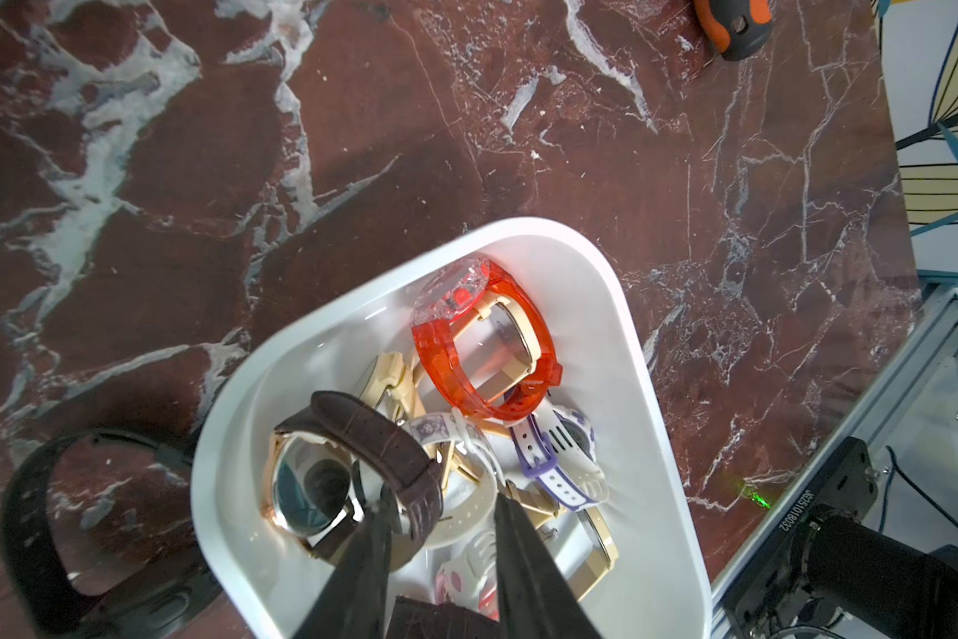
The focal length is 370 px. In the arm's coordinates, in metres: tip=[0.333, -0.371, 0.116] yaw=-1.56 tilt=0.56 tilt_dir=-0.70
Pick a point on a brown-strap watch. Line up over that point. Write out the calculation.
Brown-strap watch: at (338, 422)
Where the gripper would land: (408, 461)
Gap right in the picture ≈ -0.021 m
Gap up in the picture ≈ 0.011 m
Picture right, in the arm's axes = (cos(yaw), sin(yaw)) = (cos(-1.56), sin(-1.56)) = (0.011, -1.000)
Picture up, in the arm's axes = (-sin(yaw), cos(yaw)) = (1.000, 0.011)
Move = gap right × picture right + gap up × picture up = -0.021 × (0.011, -1.000) + 0.011 × (1.000, 0.011) = (0.011, 0.021) m
Goal = tip + move = (0.333, -0.371) + (0.011, 0.021) = (0.344, -0.350) m
Distance to move = √(0.011² + 0.021²) = 0.024 m
Lined up already (within 0.02 m)? 0.024 ≥ 0.02, so no
